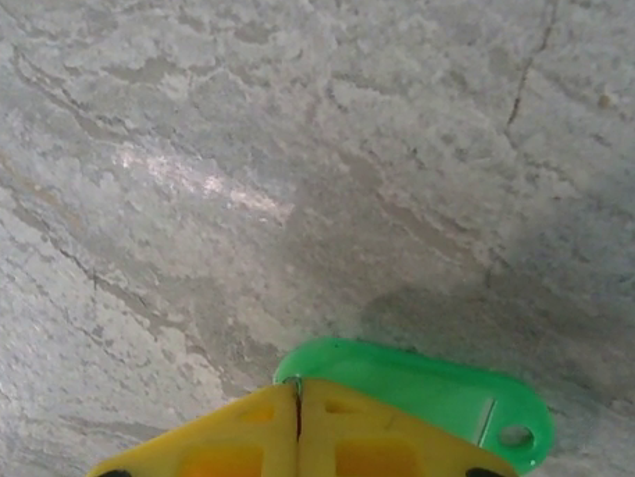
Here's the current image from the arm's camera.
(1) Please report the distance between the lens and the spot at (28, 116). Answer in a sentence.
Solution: I'd say 10cm.
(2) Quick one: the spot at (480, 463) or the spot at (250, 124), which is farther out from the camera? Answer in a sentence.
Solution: The farther one is the spot at (250, 124).
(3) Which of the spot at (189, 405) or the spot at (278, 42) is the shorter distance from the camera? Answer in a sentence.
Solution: The spot at (278, 42) is nearer.
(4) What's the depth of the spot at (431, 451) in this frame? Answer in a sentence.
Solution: It's 7cm away.
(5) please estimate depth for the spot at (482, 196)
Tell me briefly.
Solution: 8cm from the camera.
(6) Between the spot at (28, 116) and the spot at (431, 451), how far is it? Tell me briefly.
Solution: 9cm
